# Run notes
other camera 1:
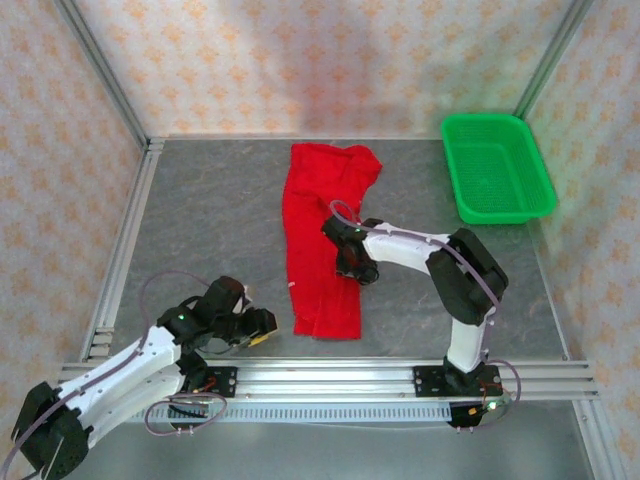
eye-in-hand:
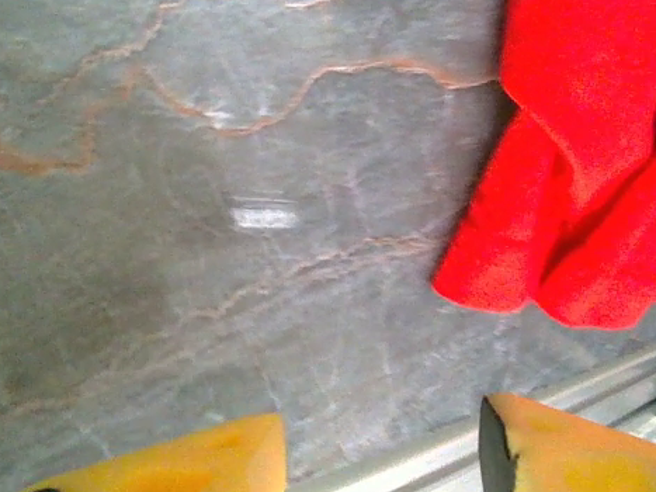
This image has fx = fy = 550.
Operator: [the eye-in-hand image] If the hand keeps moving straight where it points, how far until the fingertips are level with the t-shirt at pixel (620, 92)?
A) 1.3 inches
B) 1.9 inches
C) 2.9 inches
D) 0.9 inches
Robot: C)
